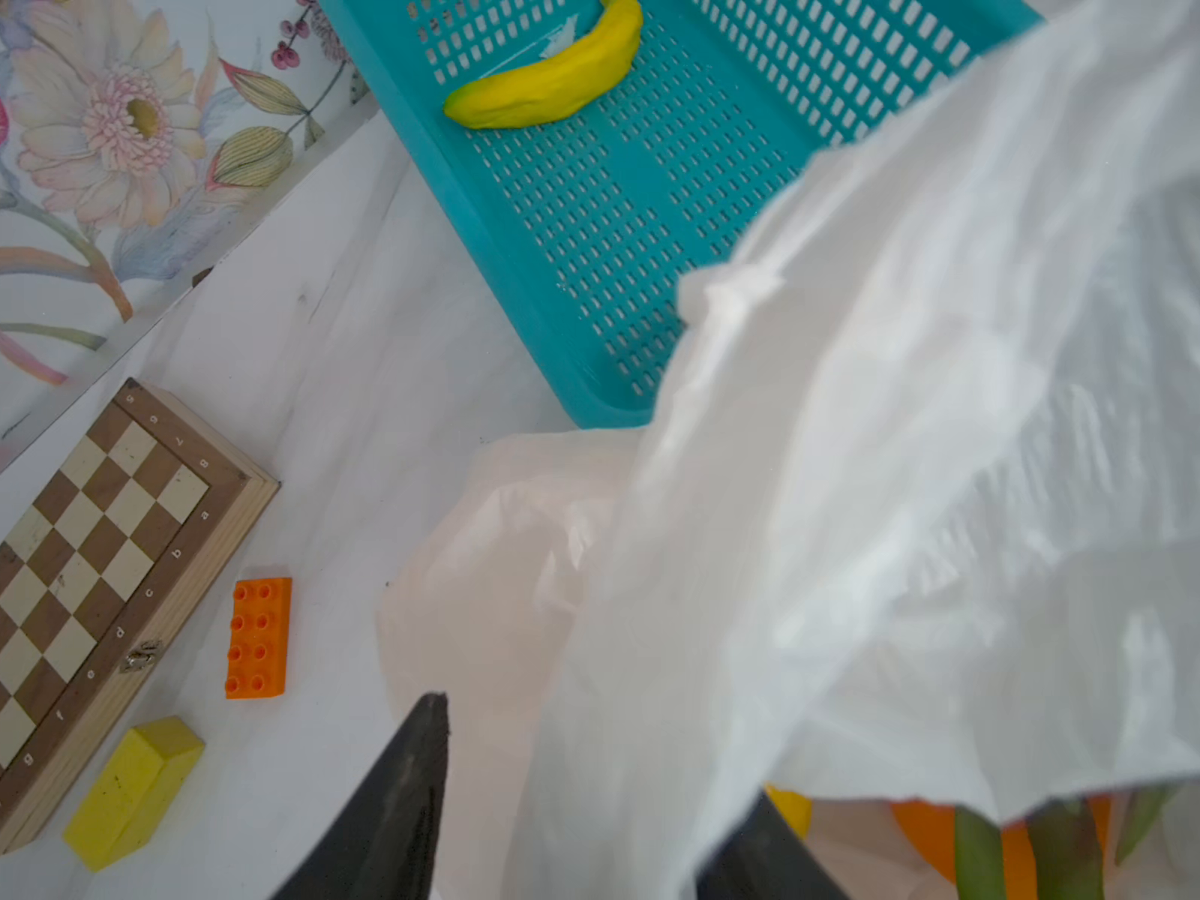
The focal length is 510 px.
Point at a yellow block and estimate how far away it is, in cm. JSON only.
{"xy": [137, 785], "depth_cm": 27.3}
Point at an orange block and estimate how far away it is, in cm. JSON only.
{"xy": [262, 598], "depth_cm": 30.6}
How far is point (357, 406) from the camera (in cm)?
34.3
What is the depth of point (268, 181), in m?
0.42
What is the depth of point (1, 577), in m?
0.32
